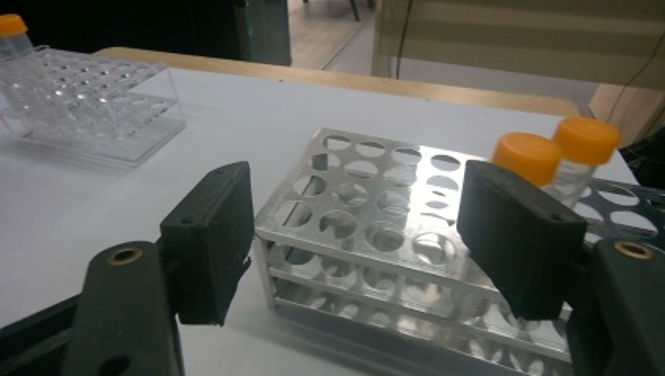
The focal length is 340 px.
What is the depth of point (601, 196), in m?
0.185
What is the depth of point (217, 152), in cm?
34.4
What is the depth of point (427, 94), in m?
0.492
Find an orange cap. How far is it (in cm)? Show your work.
Position in the image: (527, 152)
Edge pixels: (499, 140), (556, 169)
Size in the image = √((556 - 499)² + (169 - 140)²) = 64 px
Physical size ≈ 2.1 cm
Distance from the camera = focal length × physical size / size in the image = 340 × 2.1 / 64 = 11.2 cm
